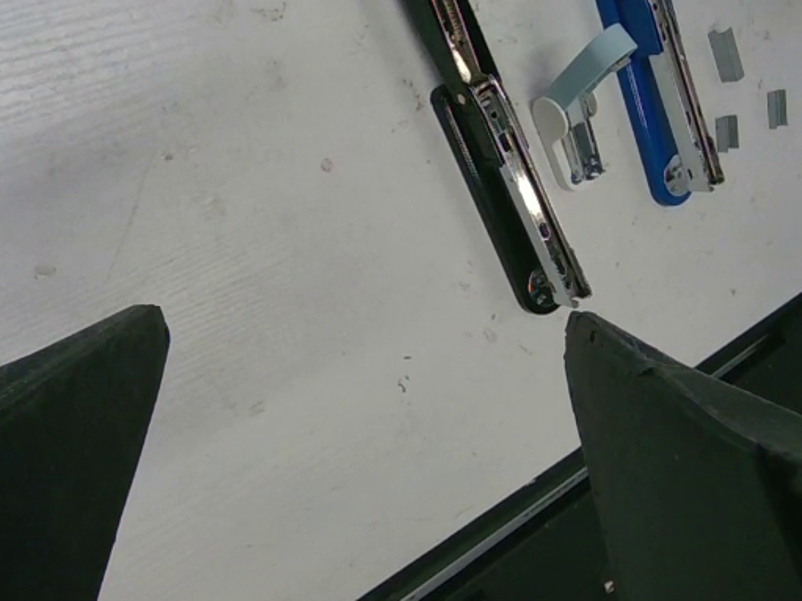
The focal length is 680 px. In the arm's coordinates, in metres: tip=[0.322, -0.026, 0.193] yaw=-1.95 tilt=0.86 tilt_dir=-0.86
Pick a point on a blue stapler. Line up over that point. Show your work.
Blue stapler: pixel (680, 157)
Spot straight below the gripper: (188, 226)
Error right in the image ≈ 0.307 m
Error up in the image ≈ 0.030 m
Image right, in the arm's axes = (cos(yaw), sin(yaw)) = (cos(-1.95), sin(-1.95)) = (-0.370, -0.929)
Image up, in the arm's axes = (-sin(yaw), cos(yaw)) = (0.929, -0.370)
Move = error right × image right + error up × image up = 0.307 × (-0.370, -0.929) + 0.030 × (0.929, -0.370) = (-0.086, -0.296) m
Target = tip + move = (0.322, -0.026) + (-0.086, -0.296) = (0.236, -0.322) m
Length of the move = √((-0.086)² + (-0.296)²) = 0.308 m
Lined up to begin with (within 0.02 m)? 0.308 ≥ 0.02, so no
